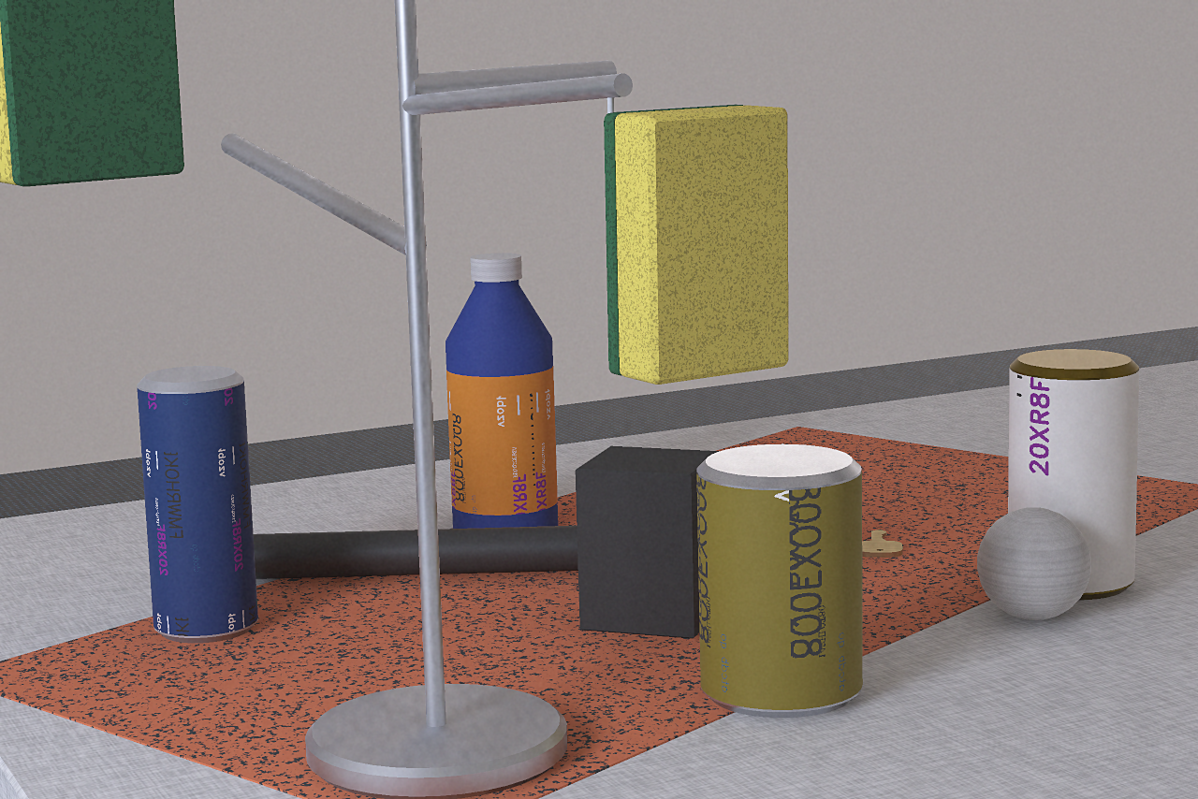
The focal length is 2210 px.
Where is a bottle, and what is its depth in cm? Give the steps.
Position in the image: (501, 404)
Opposite edges: (448, 392), (553, 388)
Size in the image = sqrt((553 - 448)^2 + (392 - 388)^2) = 105 px
Real size ≈ 6.2 cm
Distance from the camera = focal length * real size / size in the image = 2210 * 6.2 / 105 = 130.5 cm
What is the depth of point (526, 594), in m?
1.186
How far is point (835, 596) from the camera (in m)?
0.977
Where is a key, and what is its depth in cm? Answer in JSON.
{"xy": [881, 546], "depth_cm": 125.0}
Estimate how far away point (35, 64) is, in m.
0.780
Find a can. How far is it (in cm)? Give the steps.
Position in the image: (1079, 452)
Opposite edges: (1008, 473), (1136, 474)
Size in the image = sqrt((1136 - 1008)^2 + (474 - 473)^2) = 128 px
Real size ≈ 6.5 cm
Distance from the camera = focal length * real size / size in the image = 2210 * 6.5 / 128 = 112.2 cm
